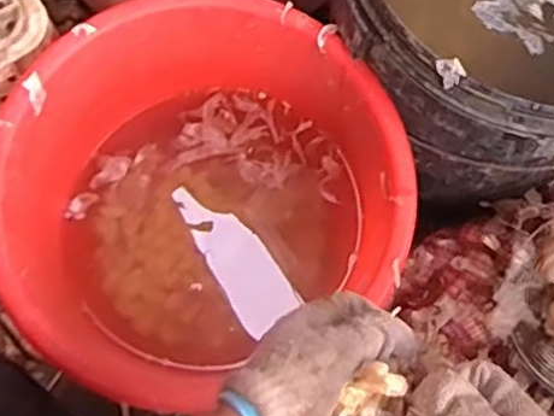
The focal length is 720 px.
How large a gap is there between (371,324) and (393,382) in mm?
37

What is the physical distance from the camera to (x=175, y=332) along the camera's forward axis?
79.7cm

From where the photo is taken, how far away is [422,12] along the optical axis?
30.39 inches

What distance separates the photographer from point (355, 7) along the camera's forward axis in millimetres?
576

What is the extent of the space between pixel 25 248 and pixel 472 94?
379 mm

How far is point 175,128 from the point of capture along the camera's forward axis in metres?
0.784

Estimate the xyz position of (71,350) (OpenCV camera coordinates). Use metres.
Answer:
(-0.151, 0.104, 0.591)

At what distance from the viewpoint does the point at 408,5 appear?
779 millimetres

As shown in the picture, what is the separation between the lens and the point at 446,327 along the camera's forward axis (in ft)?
2.313

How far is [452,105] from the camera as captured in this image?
556 mm

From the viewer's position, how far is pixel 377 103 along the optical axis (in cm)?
63.2

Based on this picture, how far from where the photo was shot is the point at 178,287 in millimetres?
808

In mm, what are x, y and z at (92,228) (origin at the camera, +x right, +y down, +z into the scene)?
(-193, 18, 819)

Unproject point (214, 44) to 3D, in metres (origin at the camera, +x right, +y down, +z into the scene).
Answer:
(-0.058, -0.160, 0.698)

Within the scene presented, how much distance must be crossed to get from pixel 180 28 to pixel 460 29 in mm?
304
